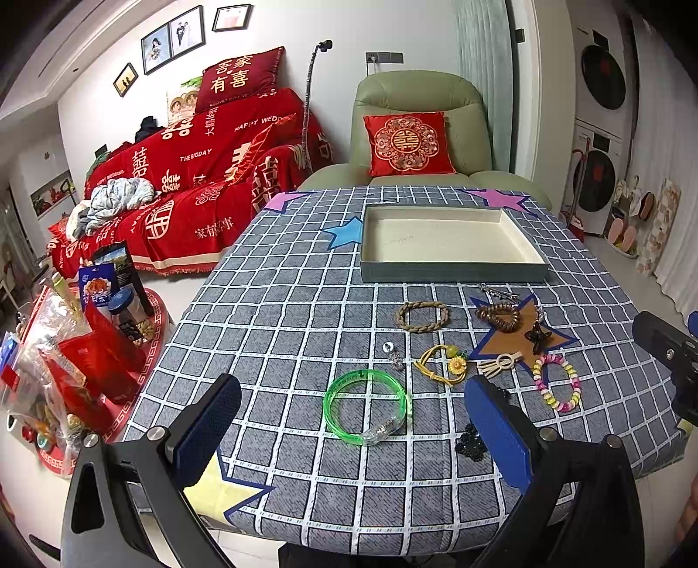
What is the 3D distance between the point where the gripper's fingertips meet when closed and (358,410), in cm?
12.7

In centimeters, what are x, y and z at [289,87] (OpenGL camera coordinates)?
(-44.1, 148.5, -142.3)

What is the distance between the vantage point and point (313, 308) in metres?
0.345

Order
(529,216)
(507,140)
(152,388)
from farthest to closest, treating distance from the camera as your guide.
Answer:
(507,140) > (529,216) > (152,388)

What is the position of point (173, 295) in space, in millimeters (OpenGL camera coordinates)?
(-1052, 23, -1339)

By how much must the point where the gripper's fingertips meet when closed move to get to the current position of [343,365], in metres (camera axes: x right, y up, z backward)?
(-0.008, -0.036, -0.148)

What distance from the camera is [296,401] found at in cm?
24.9

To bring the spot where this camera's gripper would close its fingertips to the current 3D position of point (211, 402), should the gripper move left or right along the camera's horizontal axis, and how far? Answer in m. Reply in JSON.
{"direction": "left", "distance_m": 0.050}

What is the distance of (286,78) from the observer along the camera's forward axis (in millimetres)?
1374

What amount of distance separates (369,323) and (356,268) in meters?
0.118

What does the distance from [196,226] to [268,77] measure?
43.56 inches

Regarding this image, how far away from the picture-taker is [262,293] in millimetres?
382

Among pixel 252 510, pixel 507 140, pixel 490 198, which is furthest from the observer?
pixel 507 140

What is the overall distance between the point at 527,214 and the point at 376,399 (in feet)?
1.939

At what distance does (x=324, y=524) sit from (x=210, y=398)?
161 mm

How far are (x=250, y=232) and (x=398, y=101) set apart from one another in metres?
1.223

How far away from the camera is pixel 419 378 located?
0.255 m

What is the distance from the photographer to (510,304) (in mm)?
296

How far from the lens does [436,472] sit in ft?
0.600

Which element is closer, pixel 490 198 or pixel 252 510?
pixel 252 510

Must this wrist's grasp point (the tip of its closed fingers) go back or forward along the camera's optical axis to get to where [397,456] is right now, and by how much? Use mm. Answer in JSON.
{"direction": "forward", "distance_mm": 68}

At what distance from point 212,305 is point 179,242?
119.9 centimetres

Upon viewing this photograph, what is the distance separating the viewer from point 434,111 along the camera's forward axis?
115.4 cm

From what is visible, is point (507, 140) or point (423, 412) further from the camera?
point (507, 140)

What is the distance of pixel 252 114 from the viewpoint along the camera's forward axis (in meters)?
1.364

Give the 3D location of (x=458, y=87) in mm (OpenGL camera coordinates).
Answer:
(599, 1190, -1077)
